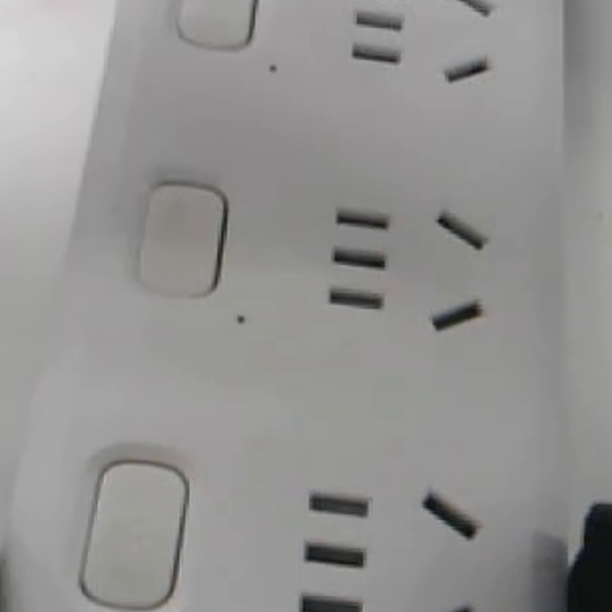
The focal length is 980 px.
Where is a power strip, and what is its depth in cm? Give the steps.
Position in the image: (300, 383)
Opposite edges: (38, 387), (560, 393)
Size in the image = √((560 - 38)² + (393 - 387)²) = 522 px
Real size ≈ 6.5 cm
Depth = focal length × real size / size in the image = 980 × 6.5 / 522 = 12.2 cm
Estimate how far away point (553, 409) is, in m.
0.124
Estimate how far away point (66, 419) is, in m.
0.116
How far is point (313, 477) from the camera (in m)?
0.115
